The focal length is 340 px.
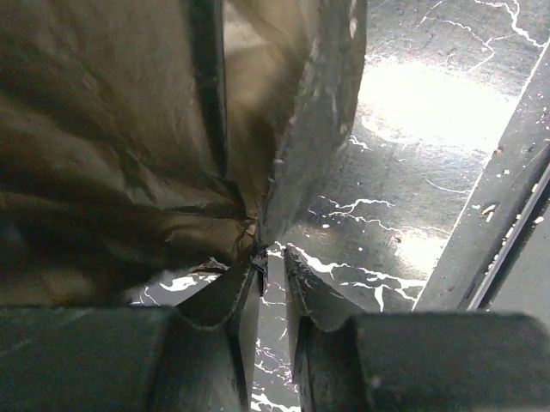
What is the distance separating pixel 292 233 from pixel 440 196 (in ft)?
0.345

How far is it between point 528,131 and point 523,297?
11.0cm

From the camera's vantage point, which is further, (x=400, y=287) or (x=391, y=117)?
(x=400, y=287)

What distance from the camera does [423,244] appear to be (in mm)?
234

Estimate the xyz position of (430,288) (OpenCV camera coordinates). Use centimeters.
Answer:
(11.1, 5.7, 24.0)

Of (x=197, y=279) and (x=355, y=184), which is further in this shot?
(x=197, y=279)

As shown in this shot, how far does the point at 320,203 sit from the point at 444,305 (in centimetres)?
11.6

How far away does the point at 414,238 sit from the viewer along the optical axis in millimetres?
234

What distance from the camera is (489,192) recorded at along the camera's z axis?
22.0 centimetres

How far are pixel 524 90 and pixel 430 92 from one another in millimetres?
54

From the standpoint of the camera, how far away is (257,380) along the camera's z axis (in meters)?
0.287

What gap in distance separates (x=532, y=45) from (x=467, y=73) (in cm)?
3.6

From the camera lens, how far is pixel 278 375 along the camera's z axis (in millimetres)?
282

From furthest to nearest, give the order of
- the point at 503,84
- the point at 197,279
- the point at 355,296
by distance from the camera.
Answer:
1. the point at 197,279
2. the point at 355,296
3. the point at 503,84

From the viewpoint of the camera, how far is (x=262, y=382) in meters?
0.286

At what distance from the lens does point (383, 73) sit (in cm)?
21.6

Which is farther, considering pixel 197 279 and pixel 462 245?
pixel 197 279

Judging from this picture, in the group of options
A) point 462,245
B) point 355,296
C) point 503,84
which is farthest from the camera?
point 355,296

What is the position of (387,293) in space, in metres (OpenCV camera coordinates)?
(0.082, 0.062, 0.247)

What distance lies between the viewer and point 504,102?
0.673 ft

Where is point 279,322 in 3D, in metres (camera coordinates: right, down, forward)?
(0.003, 0.091, 0.270)

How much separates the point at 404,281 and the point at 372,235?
0.137 ft

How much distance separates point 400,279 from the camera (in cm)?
24.2
